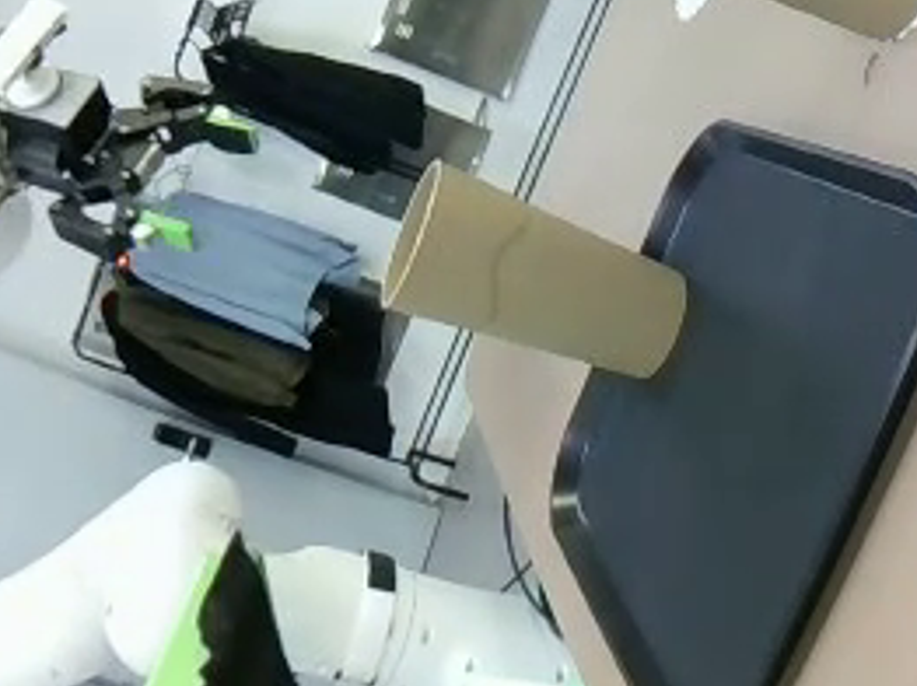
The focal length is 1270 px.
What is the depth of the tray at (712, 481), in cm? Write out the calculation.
Real size: about 26.4 cm
Edges: (628, 684), (846, 157)
Apparent size = sqrt((846 - 628)^2 + (684 - 157)^2) = 570 px
Depth = focal length * real size / apparent size = 1270 * 26.4 / 570 = 58.8 cm
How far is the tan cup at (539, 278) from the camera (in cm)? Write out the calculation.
Real size: about 7.0 cm
Edges: (517, 340), (562, 219)
Apparent size = sqrt((562 - 517)^2 + (340 - 219)^2) = 129 px
Depth = focal length * real size / apparent size = 1270 * 7.0 / 129 = 68.9 cm
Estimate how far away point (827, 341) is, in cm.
53.5
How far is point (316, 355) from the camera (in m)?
4.169
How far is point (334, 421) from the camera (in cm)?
419.6
